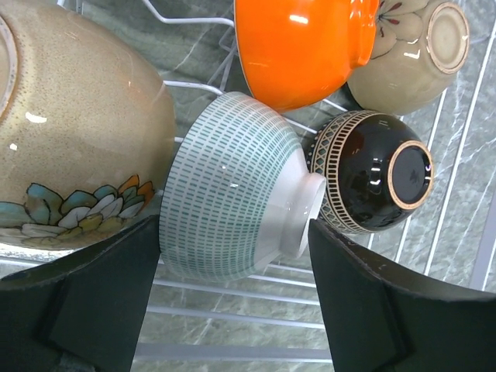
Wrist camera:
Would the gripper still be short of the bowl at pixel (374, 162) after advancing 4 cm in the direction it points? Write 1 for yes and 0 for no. 1
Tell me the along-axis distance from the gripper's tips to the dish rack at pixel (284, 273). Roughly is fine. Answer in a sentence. Along the tool axis, the dish rack at pixel (284, 273) sits beyond the tool tip by 4 cm.
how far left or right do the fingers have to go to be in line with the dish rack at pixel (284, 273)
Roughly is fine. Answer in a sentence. The lateral offset of the dish rack at pixel (284, 273) from the gripper fingertips is 4 cm right.
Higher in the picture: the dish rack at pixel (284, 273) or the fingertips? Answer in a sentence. The fingertips are higher in the picture.
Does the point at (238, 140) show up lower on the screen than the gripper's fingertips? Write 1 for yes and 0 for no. 0.
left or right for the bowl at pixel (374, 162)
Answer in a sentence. Relative to the gripper, the bowl at pixel (374, 162) is on the right.
